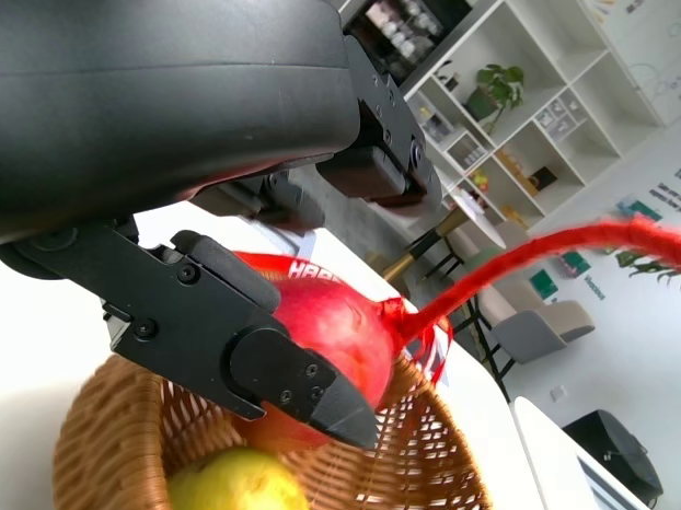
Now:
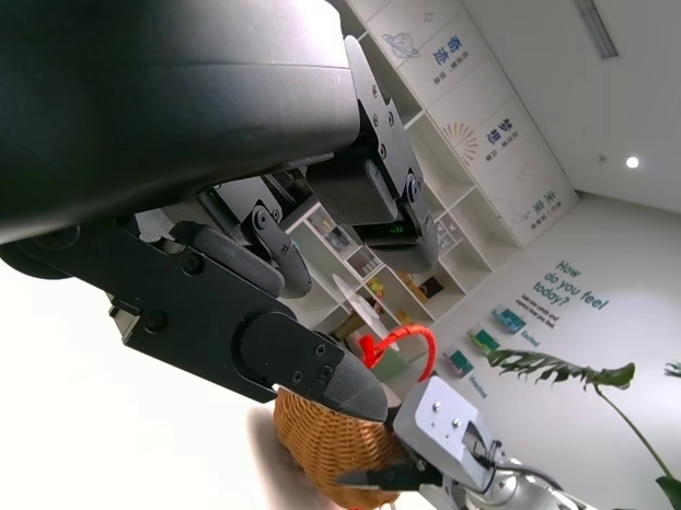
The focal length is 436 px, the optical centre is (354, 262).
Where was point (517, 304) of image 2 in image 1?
[651, 195]
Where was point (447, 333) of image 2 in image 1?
[559, 229]
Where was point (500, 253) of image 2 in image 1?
[634, 134]
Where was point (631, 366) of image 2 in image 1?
out of view
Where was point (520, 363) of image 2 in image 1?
[659, 264]
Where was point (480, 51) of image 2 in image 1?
out of view
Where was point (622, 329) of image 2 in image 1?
out of view
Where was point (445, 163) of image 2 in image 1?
[569, 24]
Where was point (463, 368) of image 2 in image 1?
[578, 267]
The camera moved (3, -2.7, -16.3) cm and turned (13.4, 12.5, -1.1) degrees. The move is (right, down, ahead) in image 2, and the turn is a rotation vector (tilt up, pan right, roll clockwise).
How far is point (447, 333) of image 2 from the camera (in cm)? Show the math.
In image 1: (559, 229)
Lens distortion: small
Without the rotation = (559, 229) rotated by (-13.4, -12.5, 1.1) degrees = (453, 334)
Disparity in x = 453 - 447 = 6 px, too small to triangulate
Depth by eye ≈ 392.1 cm
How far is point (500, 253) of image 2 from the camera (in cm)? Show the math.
In image 1: (634, 134)
Lens distortion: small
Without the rotation = (634, 134) rotated by (-13.4, -12.5, 1.1) degrees = (508, 251)
Disparity in x = 508 - 500 = 8 px, too small to triangulate
Depth by eye ≈ 418.1 cm
